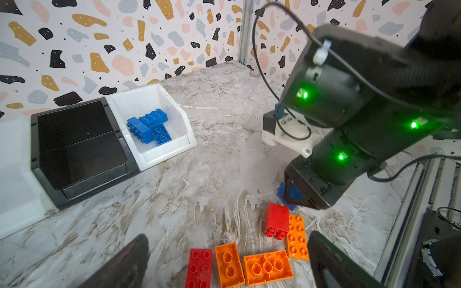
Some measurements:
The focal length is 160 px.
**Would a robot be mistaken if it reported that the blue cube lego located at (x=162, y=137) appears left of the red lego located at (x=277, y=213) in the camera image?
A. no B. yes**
A. no

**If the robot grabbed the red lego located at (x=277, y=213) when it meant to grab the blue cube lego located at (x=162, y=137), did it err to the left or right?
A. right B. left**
A. right

